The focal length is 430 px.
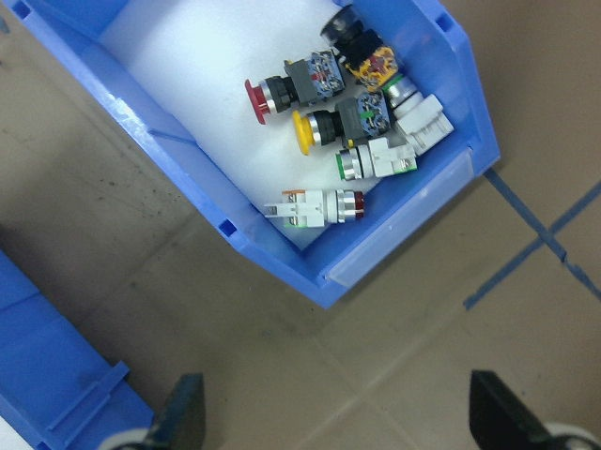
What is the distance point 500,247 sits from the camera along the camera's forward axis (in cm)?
42.1

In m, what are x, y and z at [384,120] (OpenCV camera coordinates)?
(0.065, -0.085, 0.354)

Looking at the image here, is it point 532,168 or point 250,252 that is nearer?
point 250,252

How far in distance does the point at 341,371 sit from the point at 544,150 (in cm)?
29.1

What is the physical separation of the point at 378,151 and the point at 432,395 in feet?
0.854

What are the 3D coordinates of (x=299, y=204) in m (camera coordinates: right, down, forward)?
(-0.004, -0.016, 0.355)

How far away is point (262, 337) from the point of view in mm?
437

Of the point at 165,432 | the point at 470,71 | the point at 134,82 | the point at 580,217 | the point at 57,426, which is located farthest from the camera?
the point at 580,217

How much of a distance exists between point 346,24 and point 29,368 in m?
0.373

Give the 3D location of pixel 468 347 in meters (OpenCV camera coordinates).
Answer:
(0.164, 0.123, 0.435)

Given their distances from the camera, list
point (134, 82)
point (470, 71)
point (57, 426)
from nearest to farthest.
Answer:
1. point (470, 71)
2. point (57, 426)
3. point (134, 82)

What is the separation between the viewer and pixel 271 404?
17.52 inches

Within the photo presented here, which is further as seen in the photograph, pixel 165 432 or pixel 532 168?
pixel 532 168

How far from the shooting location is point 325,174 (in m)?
0.390

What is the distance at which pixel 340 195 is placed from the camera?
362 millimetres

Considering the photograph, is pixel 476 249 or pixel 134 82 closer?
pixel 134 82

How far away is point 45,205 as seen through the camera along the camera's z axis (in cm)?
42.3

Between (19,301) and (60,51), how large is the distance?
0.797 ft

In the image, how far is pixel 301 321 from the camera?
0.434 m

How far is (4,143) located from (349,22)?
1.126ft

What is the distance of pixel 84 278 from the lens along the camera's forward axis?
1.416ft

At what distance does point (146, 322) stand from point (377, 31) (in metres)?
0.345

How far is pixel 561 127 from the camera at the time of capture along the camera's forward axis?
1.330 feet
